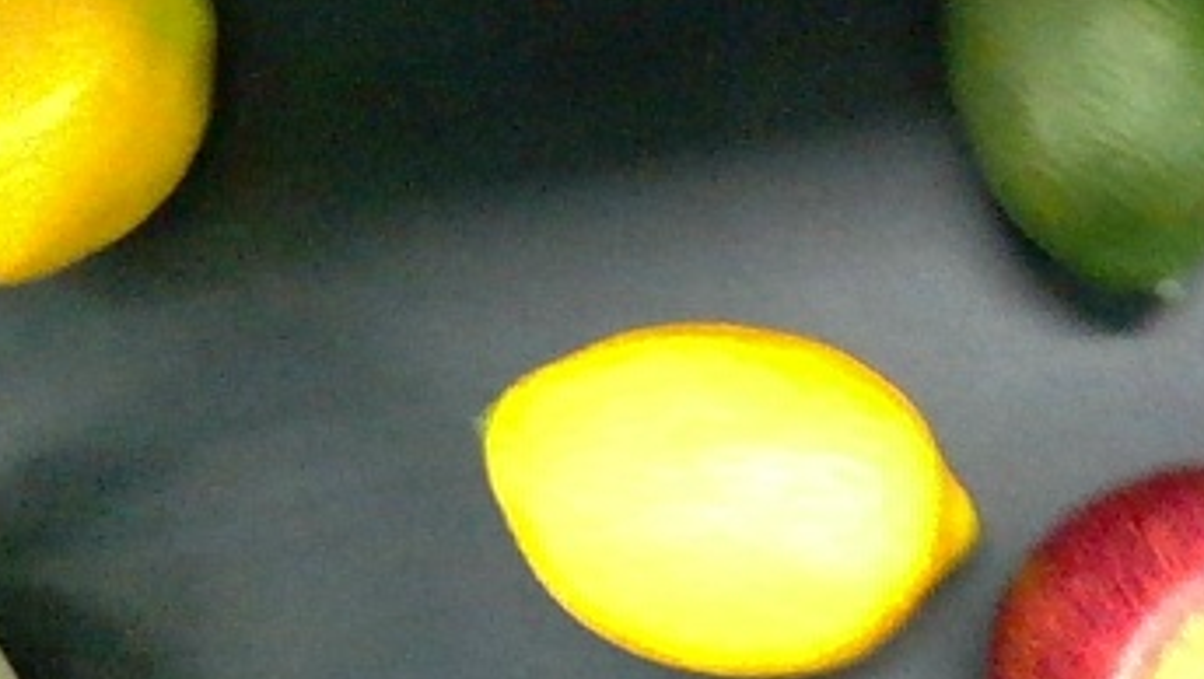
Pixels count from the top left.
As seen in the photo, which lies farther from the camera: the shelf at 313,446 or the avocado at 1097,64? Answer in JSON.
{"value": "shelf"}

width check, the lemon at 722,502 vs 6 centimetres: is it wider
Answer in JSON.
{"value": true}

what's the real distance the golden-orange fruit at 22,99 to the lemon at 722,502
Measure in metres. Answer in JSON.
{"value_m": 0.163}

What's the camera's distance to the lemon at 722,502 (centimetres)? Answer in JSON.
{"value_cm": 24.9}

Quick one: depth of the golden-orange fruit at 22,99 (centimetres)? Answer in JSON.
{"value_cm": 27.4}

